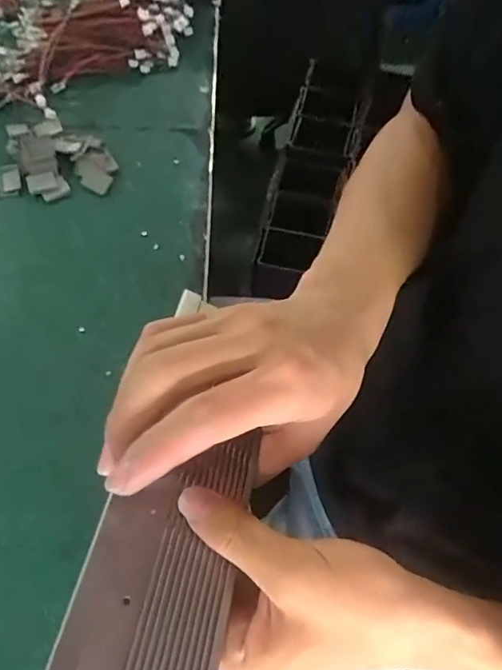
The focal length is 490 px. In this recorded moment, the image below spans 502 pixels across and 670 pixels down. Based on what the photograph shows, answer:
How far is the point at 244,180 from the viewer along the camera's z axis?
155.9 centimetres

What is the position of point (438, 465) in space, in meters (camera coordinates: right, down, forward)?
(0.163, 0.118, 0.407)

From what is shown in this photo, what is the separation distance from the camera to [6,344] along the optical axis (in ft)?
1.28

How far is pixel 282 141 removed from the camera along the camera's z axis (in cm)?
152.2

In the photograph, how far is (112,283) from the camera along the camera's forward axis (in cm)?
42.0

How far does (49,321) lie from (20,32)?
1.034 feet

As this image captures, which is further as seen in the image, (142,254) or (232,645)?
(142,254)

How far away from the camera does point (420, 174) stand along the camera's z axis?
352 mm

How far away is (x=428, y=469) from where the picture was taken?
1.342 feet

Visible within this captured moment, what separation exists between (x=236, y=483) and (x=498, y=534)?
0.887 feet

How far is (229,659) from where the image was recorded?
16.9cm

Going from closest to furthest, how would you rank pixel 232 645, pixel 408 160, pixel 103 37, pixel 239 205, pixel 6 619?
pixel 232 645 → pixel 6 619 → pixel 408 160 → pixel 103 37 → pixel 239 205

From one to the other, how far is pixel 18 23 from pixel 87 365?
373 mm

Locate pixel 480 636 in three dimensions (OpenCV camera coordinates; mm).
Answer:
(95, 125, 176)

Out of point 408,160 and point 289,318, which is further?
point 408,160

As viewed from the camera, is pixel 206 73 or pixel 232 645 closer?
pixel 232 645

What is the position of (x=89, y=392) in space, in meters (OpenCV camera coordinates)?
(-0.124, 0.050, 0.371)

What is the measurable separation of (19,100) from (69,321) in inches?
9.46

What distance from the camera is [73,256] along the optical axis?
434mm

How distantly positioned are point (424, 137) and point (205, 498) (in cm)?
28.9

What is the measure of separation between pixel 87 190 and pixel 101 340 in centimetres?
15.1

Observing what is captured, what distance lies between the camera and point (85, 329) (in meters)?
0.40

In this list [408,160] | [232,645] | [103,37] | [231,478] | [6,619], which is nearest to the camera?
[232,645]
